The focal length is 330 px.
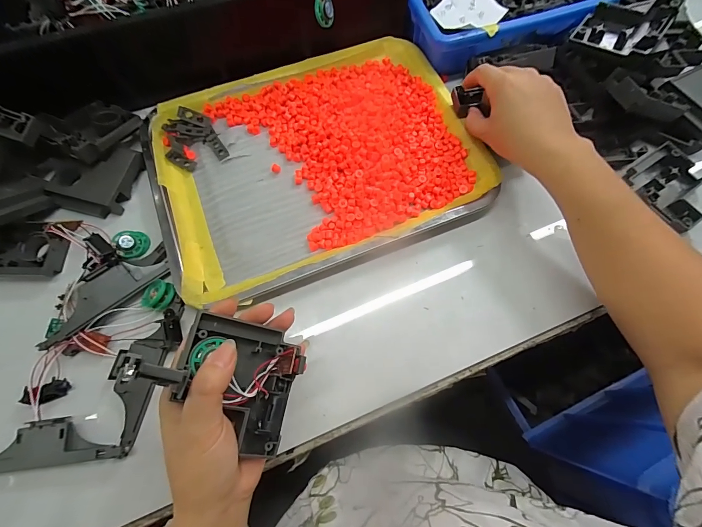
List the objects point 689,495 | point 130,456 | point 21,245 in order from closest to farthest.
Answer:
point 689,495, point 130,456, point 21,245

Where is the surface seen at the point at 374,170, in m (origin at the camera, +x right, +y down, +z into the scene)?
(0.025, -0.098, 0.353)

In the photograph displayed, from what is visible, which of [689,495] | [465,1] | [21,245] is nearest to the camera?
[689,495]

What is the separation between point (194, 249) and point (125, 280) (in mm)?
67

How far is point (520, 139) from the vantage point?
0.304 metres

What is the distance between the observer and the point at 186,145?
0.389m

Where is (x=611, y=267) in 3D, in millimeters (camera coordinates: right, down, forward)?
(220, 4, 283)

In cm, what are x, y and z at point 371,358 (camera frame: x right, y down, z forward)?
(2.0, 9.0, 31.8)

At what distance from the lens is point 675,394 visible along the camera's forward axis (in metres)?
0.251

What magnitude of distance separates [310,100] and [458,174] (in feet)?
0.632

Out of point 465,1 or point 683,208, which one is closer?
point 683,208

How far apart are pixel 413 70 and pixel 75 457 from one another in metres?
0.524

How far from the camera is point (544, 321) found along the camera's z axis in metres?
0.334

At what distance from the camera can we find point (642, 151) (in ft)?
1.232

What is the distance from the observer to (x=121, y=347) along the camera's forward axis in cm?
30.9

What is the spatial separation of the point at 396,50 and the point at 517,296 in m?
0.337

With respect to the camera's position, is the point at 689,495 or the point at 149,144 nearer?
the point at 689,495

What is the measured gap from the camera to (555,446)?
1.794 ft

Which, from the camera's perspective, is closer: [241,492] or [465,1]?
[241,492]

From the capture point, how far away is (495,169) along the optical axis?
0.360m

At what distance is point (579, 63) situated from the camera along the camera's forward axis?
394mm

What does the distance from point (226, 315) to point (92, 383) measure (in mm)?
182

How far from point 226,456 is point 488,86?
0.368 meters
